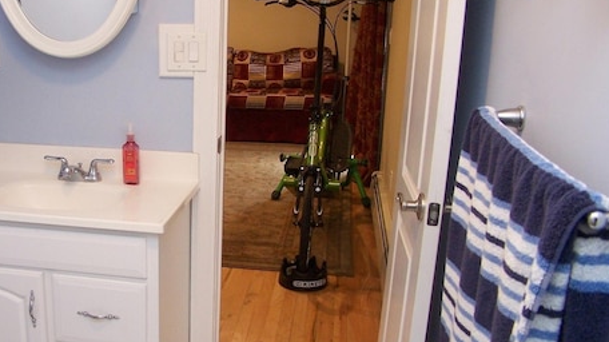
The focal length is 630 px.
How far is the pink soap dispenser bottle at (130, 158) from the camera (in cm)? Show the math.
Opposite edges: (130, 126), (130, 185)
True size ≈ 19.7 cm
Size in pixels = 185 − 126 = 59 px
Distance from the camera = focal length × true size ÷ size in pixels = 630 × 19.7 ÷ 59 = 210.4 cm
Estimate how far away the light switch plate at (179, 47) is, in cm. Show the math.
Opposite edges: (182, 23), (182, 78)
True size ≈ 17.4 cm
Size in pixels = 78 − 23 = 55 px
Distance from the camera = focal length × true size ÷ size in pixels = 630 × 17.4 ÷ 55 = 199.3 cm
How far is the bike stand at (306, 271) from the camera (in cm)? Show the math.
Opposite edges: (279, 274), (327, 274)
True size ≈ 24.7 cm
Size in pixels = 327 − 279 = 48 px
Distance from the camera = focal length × true size ÷ size in pixels = 630 × 24.7 ÷ 48 = 324.2 cm
